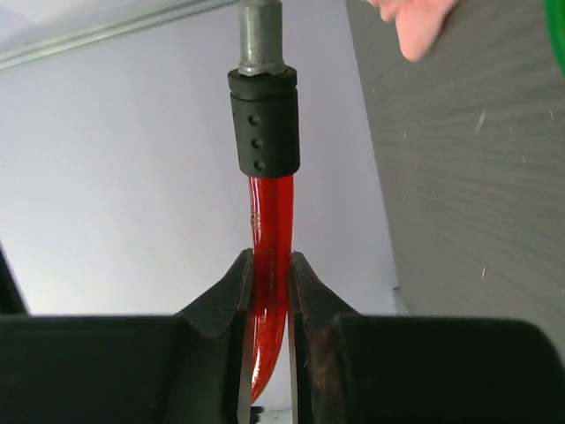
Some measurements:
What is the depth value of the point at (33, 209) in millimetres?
Maybe 810 mm.

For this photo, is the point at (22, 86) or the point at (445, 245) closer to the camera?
Going with the point at (445, 245).

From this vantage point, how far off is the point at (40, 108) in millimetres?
The camera is 760 mm from the point at (40, 108).

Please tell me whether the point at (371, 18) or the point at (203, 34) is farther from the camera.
The point at (203, 34) is the farther one.

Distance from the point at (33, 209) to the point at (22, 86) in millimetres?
My estimate is 276 mm.

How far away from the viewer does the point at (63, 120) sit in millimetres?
Approximately 767 mm.

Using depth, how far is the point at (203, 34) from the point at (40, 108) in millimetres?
Estimated: 398 mm.

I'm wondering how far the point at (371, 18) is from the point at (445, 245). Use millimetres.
The distance is about 348 mm.

